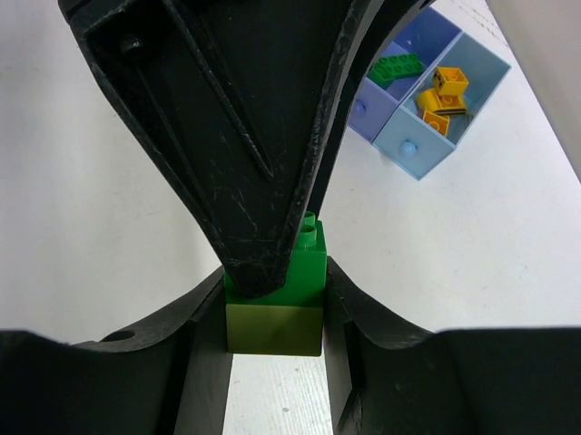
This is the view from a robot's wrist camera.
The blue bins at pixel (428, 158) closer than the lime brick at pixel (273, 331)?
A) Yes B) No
B
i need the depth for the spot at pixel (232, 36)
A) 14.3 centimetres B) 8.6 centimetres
B
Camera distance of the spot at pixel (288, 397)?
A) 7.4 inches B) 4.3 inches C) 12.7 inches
C
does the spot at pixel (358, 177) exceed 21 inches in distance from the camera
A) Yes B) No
B
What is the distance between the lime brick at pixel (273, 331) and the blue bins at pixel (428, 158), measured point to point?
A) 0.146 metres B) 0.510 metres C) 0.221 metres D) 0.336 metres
D
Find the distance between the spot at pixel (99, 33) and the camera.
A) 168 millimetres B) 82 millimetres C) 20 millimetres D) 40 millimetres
B
